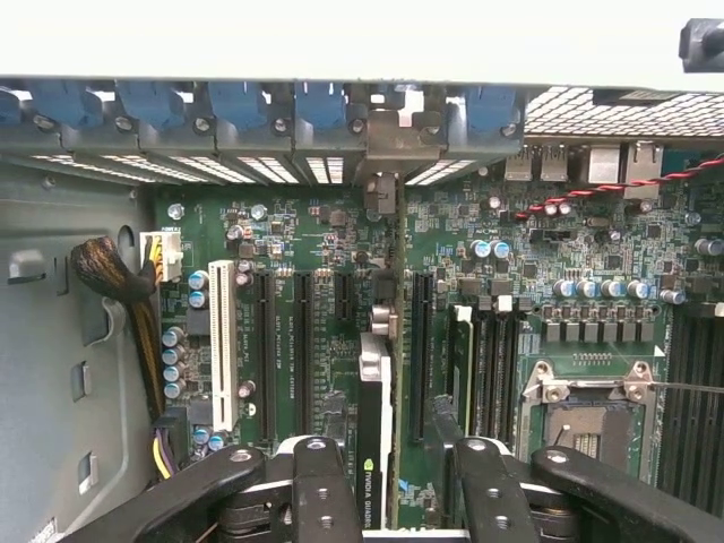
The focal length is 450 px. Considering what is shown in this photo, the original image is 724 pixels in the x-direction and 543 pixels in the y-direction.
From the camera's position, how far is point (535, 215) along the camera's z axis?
23.2 cm

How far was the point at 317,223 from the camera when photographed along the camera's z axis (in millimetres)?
230

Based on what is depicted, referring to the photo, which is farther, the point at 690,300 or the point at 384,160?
the point at 690,300

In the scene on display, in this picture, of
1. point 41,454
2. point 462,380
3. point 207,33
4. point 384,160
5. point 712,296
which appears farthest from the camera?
point 712,296

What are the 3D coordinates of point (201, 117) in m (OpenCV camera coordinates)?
(-0.041, -0.042, 0.115)

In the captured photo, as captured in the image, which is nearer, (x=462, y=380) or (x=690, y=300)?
(x=462, y=380)

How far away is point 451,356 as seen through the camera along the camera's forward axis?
23.3cm

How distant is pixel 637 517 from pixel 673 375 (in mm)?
210

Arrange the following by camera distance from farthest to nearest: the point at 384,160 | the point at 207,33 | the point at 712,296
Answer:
1. the point at 712,296
2. the point at 384,160
3. the point at 207,33

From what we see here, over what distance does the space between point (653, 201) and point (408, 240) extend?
13.2cm

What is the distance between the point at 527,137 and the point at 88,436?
225mm

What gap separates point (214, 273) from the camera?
217 mm

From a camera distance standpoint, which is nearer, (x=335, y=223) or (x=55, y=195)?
(x=55, y=195)

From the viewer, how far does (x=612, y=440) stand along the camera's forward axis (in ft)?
0.812

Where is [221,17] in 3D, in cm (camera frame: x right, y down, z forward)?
(-2.4, -4.4, 7.5)

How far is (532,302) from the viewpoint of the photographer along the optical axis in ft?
0.783

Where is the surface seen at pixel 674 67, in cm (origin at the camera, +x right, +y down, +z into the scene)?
(5.7, -3.8, 8.0)

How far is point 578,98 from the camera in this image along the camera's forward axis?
14.2cm

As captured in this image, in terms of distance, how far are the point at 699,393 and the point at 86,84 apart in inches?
12.30

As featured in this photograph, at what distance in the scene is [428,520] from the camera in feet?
0.819

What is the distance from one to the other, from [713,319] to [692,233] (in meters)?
0.049

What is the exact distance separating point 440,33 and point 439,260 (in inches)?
6.40

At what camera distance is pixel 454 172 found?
17.0cm
